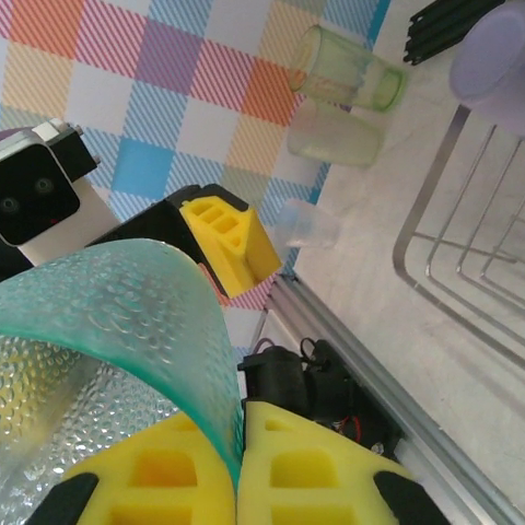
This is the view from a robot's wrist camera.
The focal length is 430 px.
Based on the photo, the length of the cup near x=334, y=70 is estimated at 15.4 centimetres.
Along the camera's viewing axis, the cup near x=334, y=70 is 53.1 centimetres out.
